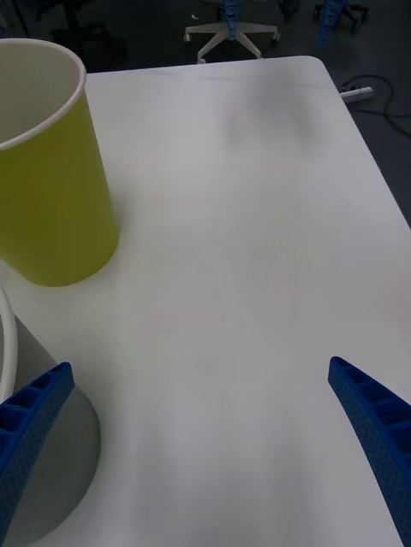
[request] what depth is the point at (41,179) at
Don't use digits.
[reply] thirty-one centimetres
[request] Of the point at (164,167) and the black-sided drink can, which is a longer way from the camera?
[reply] no black-sided drink can in view
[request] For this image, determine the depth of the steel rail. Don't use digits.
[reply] not found
[request] Where in the image can you see the gray bin?
[reply] (50,461)
[request] What distance is there between the point at (17,266) and the point at (72,297)? Don't use digits.
[reply] eight centimetres
